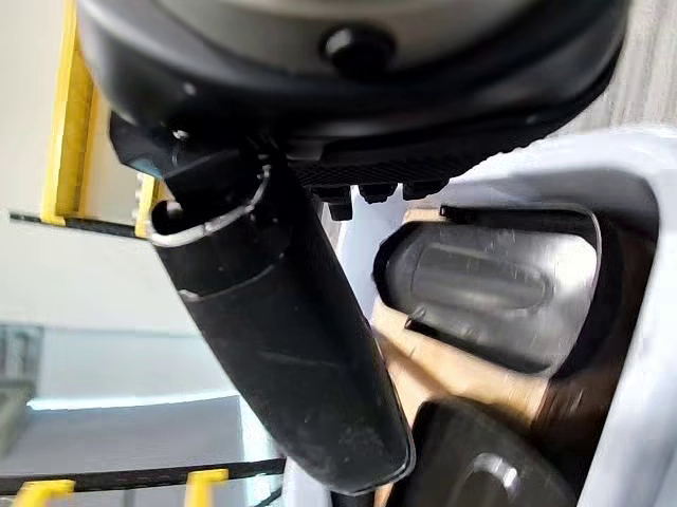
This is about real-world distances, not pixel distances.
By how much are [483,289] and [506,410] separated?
0.104 meters

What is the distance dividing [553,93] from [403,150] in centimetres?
2.5

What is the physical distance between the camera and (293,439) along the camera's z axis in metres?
0.078

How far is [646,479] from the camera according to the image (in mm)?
138

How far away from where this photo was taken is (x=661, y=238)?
0.444ft

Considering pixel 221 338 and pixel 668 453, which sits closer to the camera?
pixel 221 338

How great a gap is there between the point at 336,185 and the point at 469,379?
0.295 m

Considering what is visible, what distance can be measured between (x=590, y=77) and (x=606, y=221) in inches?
8.61

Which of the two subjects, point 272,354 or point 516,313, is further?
point 516,313

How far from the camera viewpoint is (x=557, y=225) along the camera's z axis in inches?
9.97

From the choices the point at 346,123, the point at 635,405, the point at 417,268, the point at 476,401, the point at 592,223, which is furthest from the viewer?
the point at 417,268

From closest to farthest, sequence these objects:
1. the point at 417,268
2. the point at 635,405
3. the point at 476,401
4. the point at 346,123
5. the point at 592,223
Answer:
1. the point at 346,123
2. the point at 635,405
3. the point at 592,223
4. the point at 476,401
5. the point at 417,268

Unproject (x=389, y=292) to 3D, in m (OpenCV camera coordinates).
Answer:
(0.072, 0.038, 0.437)

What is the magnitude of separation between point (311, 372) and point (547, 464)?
23.2cm

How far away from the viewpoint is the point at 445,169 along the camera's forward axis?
0.234 ft

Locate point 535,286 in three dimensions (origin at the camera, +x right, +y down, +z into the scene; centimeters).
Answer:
(16.2, 1.9, 26.3)

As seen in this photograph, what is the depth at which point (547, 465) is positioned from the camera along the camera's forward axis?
21.2cm

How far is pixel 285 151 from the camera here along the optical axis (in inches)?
2.40

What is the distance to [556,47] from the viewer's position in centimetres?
4.5

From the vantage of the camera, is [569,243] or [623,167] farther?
[569,243]

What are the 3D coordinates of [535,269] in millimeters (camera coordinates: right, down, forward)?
(163, 5, 265)

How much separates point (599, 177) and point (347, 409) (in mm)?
205

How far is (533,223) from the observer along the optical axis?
10.67 inches
